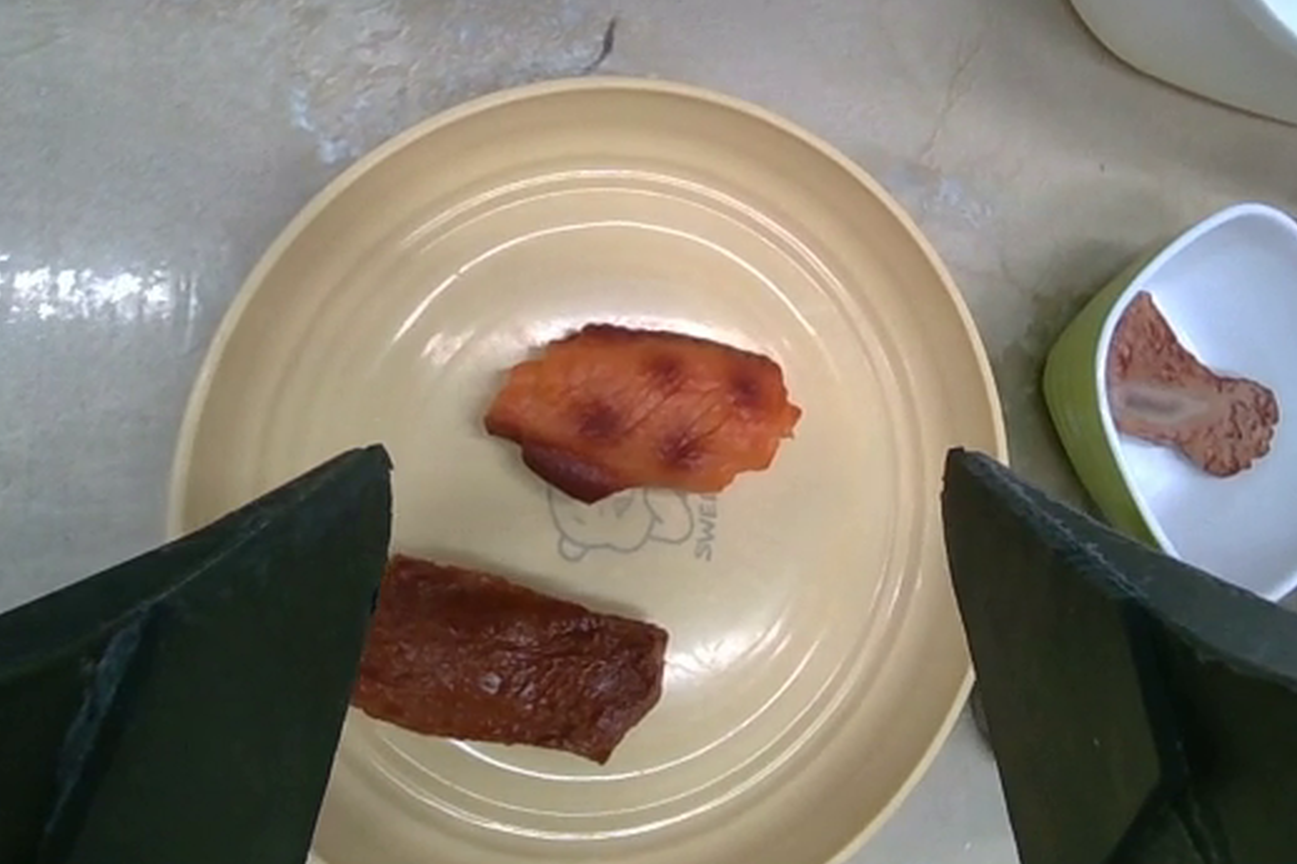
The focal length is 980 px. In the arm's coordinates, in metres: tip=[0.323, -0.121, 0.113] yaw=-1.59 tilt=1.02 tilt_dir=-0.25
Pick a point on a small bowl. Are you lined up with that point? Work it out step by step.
Small bowl: at (1243, 286)
Where the gripper would land if it went straight down: (549, 460)
Gap right in the picture ≈ 0.213 m
Gap up in the picture ≈ 0.052 m
Picture right, in the arm's axes = (cos(yaw), sin(yaw)) = (cos(-1.59), sin(-1.59)) = (-0.019, -1.000)
Picture up, in the arm's axes = (-sin(yaw), cos(yaw)) = (1.000, -0.019)
Move = gap right × picture right + gap up × picture up = 0.213 × (-0.019, -1.000) + 0.052 × (1.000, -0.019) = (0.048, -0.214) m
New position = tip + move = (0.323, -0.121) + (0.048, -0.214) = (0.371, -0.335) m
Length of the move = √(0.048² + (-0.214)²) = 0.219 m
Lined up (within 0.02 m)? 0.219 ≥ 0.02, so no
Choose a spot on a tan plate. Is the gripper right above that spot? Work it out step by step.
Tan plate: at (542, 211)
Where the gripper would land if it went straight down: (549, 460)
Gap right in the picture ≈ -0.002 m
Gap up in the picture ≈ 0.060 m
Picture right, in the arm's axes = (cos(yaw), sin(yaw)) = (cos(-1.59), sin(-1.59)) = (-0.019, -1.000)
Picture up, in the arm's axes = (-sin(yaw), cos(yaw)) = (1.000, -0.019)
Move = gap right × picture right + gap up × picture up = -0.002 × (-0.019, -1.000) + 0.060 × (1.000, -0.019) = (0.060, 0.001) m
New position = tip + move = (0.323, -0.121) + (0.060, 0.001) = (0.383, -0.120) m
Length of the move = √(0.060² + 0.001²) = 0.060 m
Lined up (within 0.02 m)? 0.060 ≥ 0.02, so no
